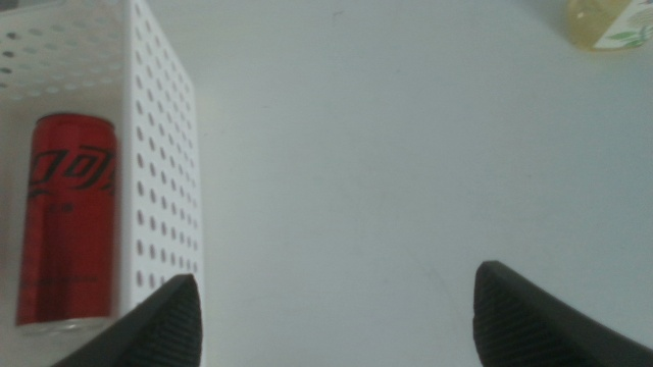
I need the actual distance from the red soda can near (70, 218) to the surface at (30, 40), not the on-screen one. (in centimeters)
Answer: 12.2 cm.
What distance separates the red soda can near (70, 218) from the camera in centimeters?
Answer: 29.7 cm.
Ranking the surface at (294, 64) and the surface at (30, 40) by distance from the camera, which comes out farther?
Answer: The surface at (294, 64).
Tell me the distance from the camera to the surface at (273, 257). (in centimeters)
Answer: 34.5 cm.
